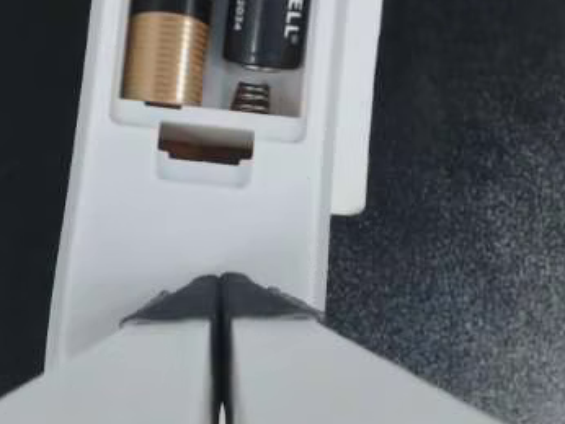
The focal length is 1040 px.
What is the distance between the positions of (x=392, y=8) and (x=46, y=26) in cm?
6.8

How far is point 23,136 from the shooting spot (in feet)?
0.654

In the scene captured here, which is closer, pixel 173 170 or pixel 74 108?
pixel 173 170

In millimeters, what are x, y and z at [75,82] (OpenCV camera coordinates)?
(-40, -25, 201)

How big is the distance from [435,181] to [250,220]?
66 mm

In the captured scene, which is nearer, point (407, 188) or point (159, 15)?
point (159, 15)

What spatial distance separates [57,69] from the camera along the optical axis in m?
0.201

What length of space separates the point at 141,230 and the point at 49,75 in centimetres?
6.7

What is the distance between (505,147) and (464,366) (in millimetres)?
43

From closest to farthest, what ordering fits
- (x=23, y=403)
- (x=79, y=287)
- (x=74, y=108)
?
(x=23, y=403)
(x=79, y=287)
(x=74, y=108)

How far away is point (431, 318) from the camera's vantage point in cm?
20.2

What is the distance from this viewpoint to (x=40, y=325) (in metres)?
0.196

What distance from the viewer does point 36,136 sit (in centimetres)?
20.0

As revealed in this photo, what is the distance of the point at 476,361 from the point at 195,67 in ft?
0.281

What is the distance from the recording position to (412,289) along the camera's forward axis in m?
0.202

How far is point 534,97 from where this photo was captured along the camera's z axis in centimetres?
20.8

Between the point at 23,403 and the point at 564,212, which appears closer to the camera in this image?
the point at 23,403

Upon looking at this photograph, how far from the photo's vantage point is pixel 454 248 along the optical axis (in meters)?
0.203

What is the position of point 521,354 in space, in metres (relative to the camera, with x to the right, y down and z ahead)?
(0.046, 0.028, 0.202)

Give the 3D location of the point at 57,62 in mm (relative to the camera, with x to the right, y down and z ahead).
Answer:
(-43, -29, 201)

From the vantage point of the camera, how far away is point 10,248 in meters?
0.197

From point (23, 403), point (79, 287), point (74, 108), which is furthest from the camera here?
point (74, 108)

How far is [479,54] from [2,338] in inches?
4.24
